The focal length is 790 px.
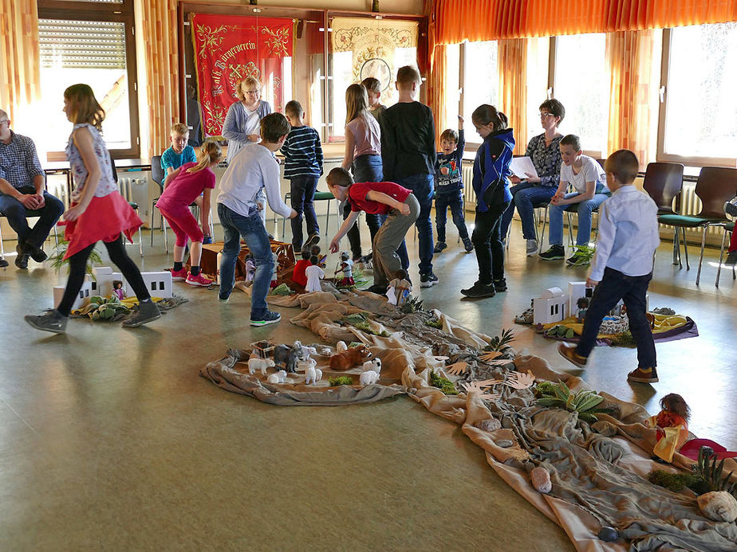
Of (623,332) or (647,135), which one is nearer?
(623,332)

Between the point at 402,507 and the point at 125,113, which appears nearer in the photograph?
the point at 402,507

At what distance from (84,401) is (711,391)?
3150mm

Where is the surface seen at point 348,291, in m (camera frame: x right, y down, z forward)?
(-0.15, 0.12, 5.97)

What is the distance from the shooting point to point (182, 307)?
574cm

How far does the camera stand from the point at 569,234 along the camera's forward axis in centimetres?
830

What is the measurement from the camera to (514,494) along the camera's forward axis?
296cm

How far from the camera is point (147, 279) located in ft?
19.1

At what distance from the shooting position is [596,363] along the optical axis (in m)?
4.50

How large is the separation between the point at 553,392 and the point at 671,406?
621 mm

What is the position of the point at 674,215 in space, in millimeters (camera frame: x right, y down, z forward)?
(2747, -544, 7070)

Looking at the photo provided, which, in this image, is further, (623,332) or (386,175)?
(386,175)

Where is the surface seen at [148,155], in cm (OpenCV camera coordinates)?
(-263, -144, 944)

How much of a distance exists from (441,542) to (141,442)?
1.48 m

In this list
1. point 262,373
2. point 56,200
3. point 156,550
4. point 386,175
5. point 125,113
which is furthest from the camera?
point 125,113

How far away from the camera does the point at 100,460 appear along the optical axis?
3236 millimetres

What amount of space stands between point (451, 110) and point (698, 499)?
9277mm

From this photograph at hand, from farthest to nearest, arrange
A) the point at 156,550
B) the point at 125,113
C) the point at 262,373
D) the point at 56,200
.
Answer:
1. the point at 125,113
2. the point at 56,200
3. the point at 262,373
4. the point at 156,550

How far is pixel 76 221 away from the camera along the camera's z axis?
4.97 meters

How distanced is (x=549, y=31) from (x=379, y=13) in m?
2.56

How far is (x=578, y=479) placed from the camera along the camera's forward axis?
3.02 meters

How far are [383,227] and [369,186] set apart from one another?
0.33m

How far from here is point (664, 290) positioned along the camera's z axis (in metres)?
6.23
